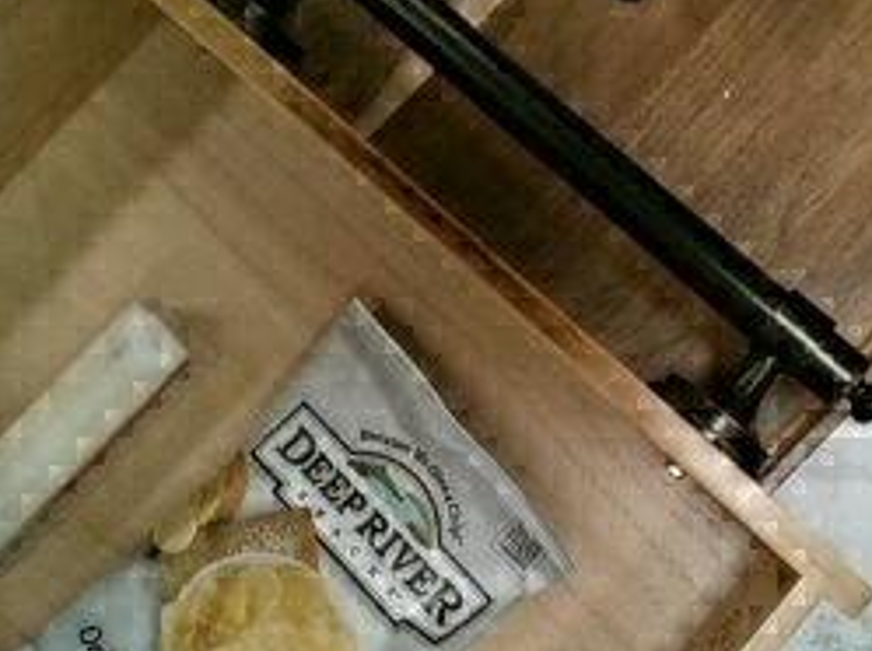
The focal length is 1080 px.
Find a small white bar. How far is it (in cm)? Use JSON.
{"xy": [54, 435], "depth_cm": 40.3}
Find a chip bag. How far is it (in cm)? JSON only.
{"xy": [334, 551], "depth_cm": 38.8}
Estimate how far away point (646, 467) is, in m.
0.420
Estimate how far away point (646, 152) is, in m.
0.453
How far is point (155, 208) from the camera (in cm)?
44.6
